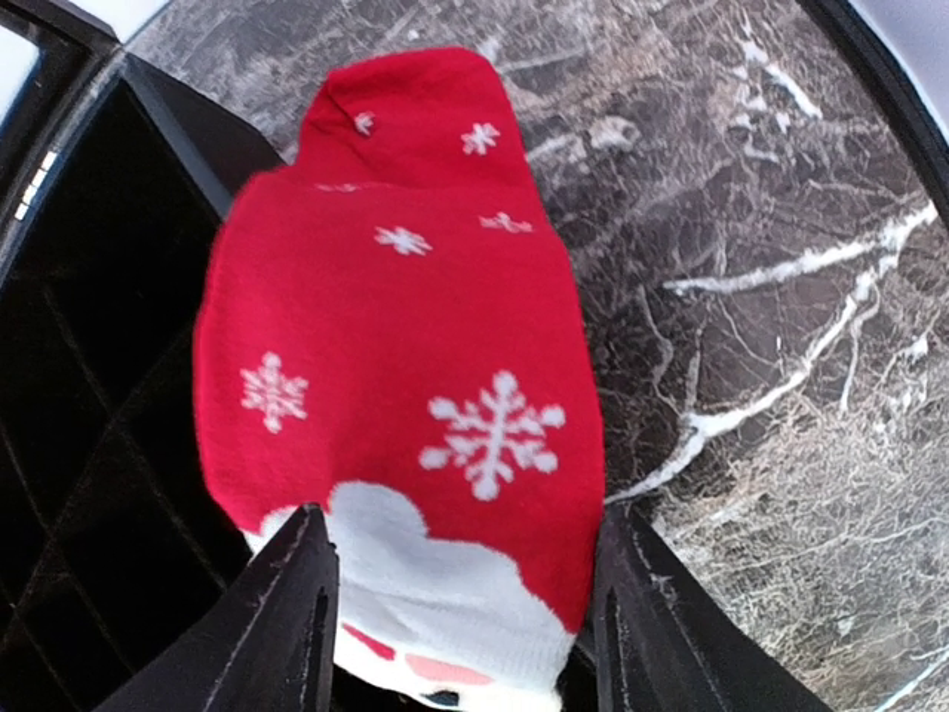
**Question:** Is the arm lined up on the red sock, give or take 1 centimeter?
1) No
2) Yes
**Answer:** 1) No

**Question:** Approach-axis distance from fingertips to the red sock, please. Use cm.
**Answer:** 2.1 centimeters

